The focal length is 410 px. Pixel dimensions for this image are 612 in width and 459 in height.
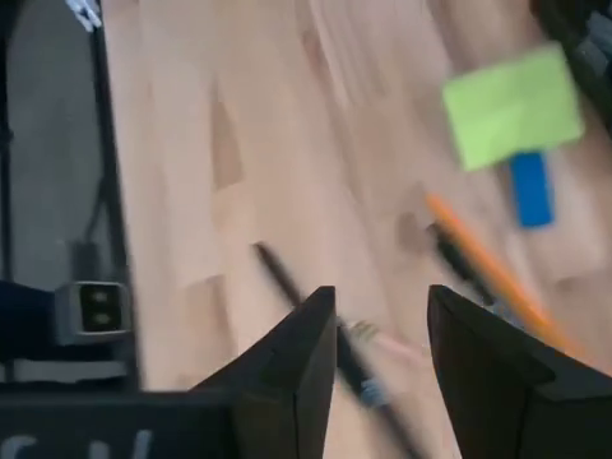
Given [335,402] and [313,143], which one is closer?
[335,402]

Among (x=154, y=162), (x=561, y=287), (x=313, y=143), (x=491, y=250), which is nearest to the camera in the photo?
(x=561, y=287)

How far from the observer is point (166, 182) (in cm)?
38.9

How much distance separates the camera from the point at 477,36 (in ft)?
0.93

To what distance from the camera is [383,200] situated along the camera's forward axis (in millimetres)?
294

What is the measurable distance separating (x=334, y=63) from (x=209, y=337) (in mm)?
241

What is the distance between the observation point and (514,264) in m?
0.25

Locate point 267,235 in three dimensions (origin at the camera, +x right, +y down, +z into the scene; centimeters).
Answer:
(-3.0, 0.5, 33.2)

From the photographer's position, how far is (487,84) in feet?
0.85

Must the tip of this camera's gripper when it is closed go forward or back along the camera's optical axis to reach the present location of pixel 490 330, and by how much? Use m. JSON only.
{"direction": "back", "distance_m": 0.033}

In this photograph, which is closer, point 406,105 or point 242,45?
point 406,105

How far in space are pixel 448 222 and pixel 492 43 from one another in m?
0.13

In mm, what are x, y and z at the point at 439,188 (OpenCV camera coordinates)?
(92, -28, 277)

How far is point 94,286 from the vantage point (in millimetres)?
352

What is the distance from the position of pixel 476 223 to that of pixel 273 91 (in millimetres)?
201

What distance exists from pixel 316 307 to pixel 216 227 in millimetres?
276

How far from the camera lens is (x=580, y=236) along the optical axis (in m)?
0.23

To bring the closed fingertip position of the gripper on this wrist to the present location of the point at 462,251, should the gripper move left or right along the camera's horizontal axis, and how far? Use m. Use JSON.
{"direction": "right", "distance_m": 0.080}

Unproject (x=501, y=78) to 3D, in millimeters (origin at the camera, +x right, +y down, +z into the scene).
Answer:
(126, -98, 255)

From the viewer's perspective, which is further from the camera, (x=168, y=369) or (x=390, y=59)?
(x=168, y=369)

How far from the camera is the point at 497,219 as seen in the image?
0.840ft

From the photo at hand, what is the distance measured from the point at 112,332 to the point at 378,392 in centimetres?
22.1

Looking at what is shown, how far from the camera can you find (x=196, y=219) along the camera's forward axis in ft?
1.20

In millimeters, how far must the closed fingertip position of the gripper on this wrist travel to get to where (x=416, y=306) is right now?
173

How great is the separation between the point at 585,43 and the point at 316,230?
21.3 centimetres

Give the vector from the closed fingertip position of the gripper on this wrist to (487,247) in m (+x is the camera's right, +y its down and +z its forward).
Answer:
(0.095, -0.007, 0.148)

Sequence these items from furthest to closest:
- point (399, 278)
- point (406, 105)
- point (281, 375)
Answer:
point (406, 105), point (399, 278), point (281, 375)
